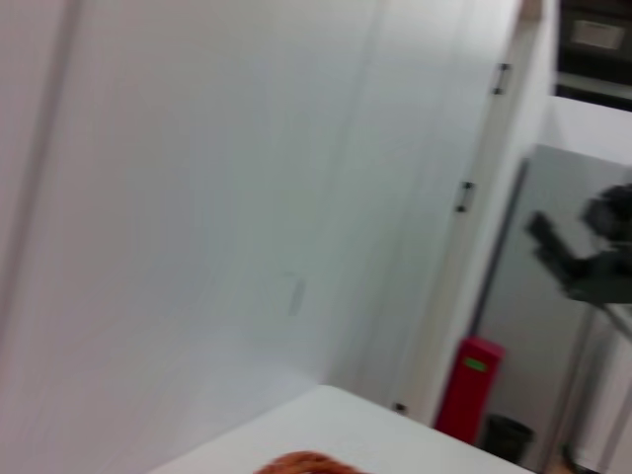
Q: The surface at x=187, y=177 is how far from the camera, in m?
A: Roughly 0.40 metres
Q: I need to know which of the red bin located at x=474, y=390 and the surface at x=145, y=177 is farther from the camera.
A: The red bin located at x=474, y=390
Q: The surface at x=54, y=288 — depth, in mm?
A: Roughly 329 millimetres
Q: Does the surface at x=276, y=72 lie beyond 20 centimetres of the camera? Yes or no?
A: Yes
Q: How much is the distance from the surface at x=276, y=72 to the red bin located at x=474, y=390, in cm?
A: Roughly 137 centimetres
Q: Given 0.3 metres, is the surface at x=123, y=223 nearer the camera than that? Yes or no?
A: No
